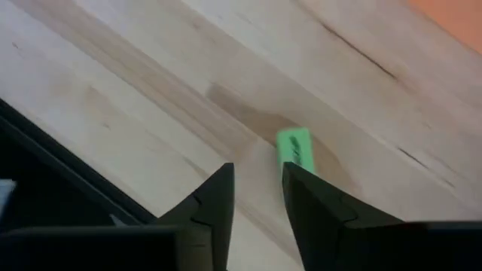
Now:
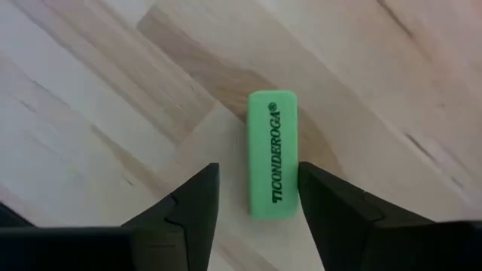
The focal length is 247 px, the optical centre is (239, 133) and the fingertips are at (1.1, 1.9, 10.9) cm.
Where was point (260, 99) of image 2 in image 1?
[284, 134]
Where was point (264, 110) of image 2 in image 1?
[287, 141]
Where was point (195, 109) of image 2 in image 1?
[243, 141]
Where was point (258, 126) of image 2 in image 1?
[285, 152]
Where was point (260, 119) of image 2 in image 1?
[285, 147]
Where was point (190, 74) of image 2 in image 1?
[239, 120]
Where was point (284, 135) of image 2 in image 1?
[304, 158]
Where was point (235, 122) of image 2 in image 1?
[272, 149]
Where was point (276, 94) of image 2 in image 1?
[295, 130]
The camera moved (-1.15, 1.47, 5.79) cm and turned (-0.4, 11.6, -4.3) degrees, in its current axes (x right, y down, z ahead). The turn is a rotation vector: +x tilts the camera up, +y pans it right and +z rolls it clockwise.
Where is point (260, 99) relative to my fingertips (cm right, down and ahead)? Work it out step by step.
In image 1: (284, 134)
Lens distortion: small
Corrected for the turn = (284, 134) rotated by (0.4, -11.6, 4.3) degrees = (233, 134)
Shift in y = 134 - 99 = 35 px
Pixels from centre = 134 - 133 = 1 px
Depth = (focal length * move down - pixels from centre * move ahead) / shift = (247 * 1.47 - 1 * 5.79) / 35 = (363.09 - 5.79) / 35 = 357.3 / 35 = 10.2 cm
Right of the camera = (x - centre x) * depth / focal length = (260 - 239) * 10.2 / 247 = 0.9 cm
Down from the camera = (y - centre y) * depth / focal length = (99 - 133) * 10.2 / 247 = -1.4 cm
Offset = (right, down, depth) - fingertips = (0.9, -1.4, 10.2) - (1.1, 1.9, 10.9) = (-0.2, -3.3, -0.7) cm
Between the fingers? no
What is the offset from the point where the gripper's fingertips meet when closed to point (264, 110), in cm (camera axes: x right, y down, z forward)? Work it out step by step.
In image 1: (287, 141)
Lens distortion: small
Corrected for the turn = (287, 141) rotated by (0.4, -11.6, 4.3) degrees = (236, 141)
Shift in y = 141 - 110 = 31 px
Pixels from centre = 141 - 133 = 8 px
Depth = (focal length * move down - pixels from centre * move ahead) / shift = (247 * 1.47 - 8 * 5.79) / 31 = (363.09 - 46.32) / 31 = 316.77 / 31 = 10.2 cm
Right of the camera = (x - centre x) * depth / focal length = (264 - 239) * 10.2 / 247 = 1.0 cm
Down from the camera = (y - centre y) * depth / focal length = (110 - 133) * 10.2 / 247 = -0.9 cm
Offset = (right, down, depth) - fingertips = (1.0, -0.9, 10.2) - (1.1, 1.9, 10.9) = (-0.1, -2.8, -0.7) cm
Between the fingers? no
